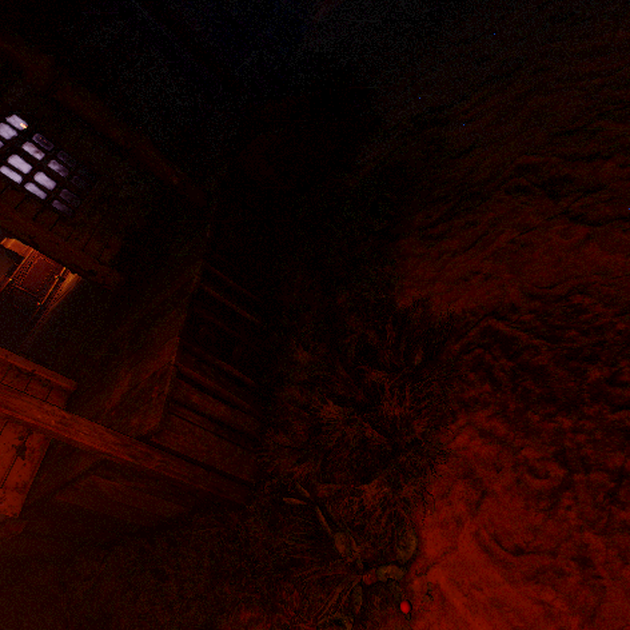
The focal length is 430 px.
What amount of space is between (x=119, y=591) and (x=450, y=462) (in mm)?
3253

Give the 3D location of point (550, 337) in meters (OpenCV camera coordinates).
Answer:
(1.27, 0.11, 2.37)

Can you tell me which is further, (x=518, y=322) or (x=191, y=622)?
(x=191, y=622)

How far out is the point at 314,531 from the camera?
2762mm

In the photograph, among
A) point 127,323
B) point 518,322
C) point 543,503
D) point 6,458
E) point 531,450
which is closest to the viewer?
point 543,503

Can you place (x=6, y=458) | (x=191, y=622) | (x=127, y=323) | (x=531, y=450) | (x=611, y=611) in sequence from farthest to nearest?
(x=127, y=323) → (x=6, y=458) → (x=191, y=622) → (x=531, y=450) → (x=611, y=611)

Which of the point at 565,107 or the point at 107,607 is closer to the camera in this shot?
the point at 565,107

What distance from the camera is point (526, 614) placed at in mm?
1866

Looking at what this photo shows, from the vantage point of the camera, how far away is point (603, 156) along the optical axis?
2.70 meters

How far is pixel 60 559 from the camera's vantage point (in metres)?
4.87

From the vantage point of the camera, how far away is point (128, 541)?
13.2ft

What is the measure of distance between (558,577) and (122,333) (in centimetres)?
401

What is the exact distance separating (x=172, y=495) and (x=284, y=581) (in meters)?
1.18

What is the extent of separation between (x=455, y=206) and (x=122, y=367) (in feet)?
10.4

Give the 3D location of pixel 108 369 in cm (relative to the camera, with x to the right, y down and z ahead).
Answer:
(-195, 49, 401)

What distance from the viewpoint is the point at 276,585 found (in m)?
2.78

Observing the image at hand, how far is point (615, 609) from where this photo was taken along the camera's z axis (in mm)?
1696

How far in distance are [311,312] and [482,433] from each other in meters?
1.94

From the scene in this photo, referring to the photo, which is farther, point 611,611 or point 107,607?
point 107,607

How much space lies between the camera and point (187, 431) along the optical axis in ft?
9.97

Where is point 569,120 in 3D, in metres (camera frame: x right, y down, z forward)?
(1.86, -1.43, 3.07)

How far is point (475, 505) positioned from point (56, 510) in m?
3.27

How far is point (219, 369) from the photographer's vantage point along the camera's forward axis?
3958 mm
